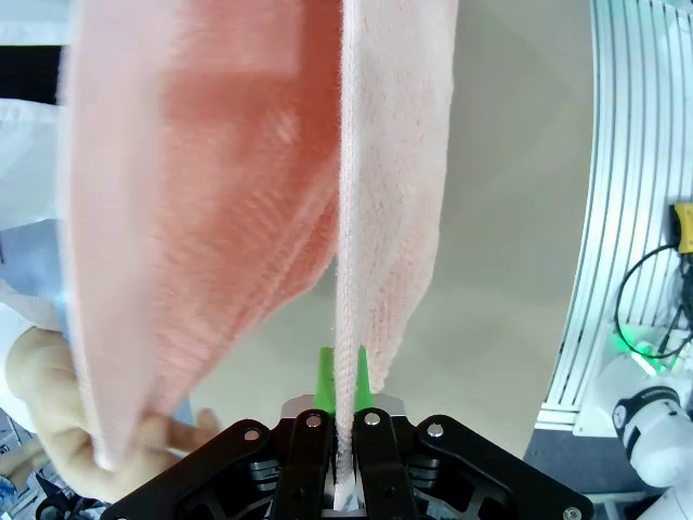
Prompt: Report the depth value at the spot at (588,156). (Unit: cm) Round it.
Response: 41

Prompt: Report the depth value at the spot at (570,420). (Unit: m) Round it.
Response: 0.64

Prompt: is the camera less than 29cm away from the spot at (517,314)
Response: no

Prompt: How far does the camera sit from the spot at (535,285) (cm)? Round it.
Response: 47

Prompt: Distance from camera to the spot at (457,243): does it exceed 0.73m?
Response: no

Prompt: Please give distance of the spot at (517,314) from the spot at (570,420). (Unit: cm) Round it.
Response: 35

